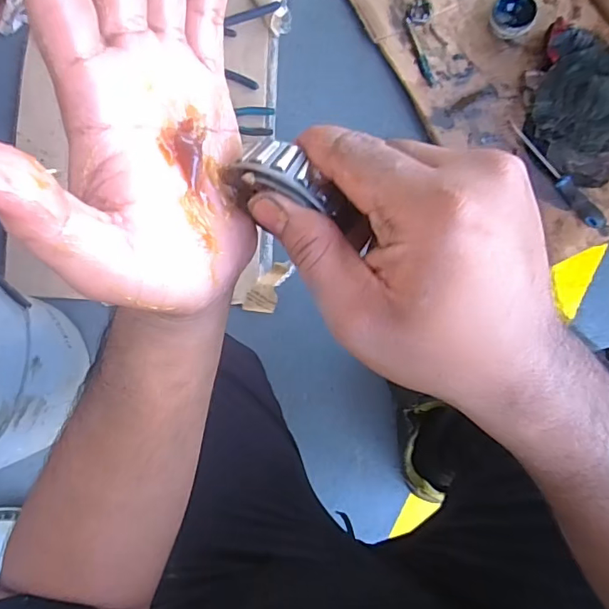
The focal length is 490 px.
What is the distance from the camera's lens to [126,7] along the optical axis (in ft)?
0.56

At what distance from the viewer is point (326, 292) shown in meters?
0.18

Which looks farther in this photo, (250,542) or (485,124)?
(485,124)

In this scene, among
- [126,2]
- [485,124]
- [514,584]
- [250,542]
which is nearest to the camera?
[126,2]

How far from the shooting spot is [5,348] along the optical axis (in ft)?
1.71

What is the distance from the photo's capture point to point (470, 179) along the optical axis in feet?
0.54

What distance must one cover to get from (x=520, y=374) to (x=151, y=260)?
13.9 centimetres

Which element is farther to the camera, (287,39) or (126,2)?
(287,39)

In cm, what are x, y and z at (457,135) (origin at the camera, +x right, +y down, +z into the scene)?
(25.0, -28.4, 85.7)

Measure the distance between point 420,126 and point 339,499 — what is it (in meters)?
0.62

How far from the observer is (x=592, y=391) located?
0.664 ft

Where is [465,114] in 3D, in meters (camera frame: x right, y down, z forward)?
(0.264, -0.317, 0.860)

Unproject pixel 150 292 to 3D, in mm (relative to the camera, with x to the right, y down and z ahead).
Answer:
(-54, -4, 167)

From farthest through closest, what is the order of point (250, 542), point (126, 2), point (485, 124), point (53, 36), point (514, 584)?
point (485, 124) > point (250, 542) > point (514, 584) > point (126, 2) > point (53, 36)

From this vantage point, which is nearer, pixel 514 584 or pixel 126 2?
pixel 126 2

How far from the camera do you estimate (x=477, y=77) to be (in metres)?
0.88

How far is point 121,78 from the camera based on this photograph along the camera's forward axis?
0.531ft

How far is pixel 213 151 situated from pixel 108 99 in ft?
0.18

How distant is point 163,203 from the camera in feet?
0.56

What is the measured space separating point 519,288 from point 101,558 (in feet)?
0.79

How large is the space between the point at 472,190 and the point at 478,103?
2.653 feet

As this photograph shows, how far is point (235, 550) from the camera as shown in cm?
46.0

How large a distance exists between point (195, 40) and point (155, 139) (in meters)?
0.06
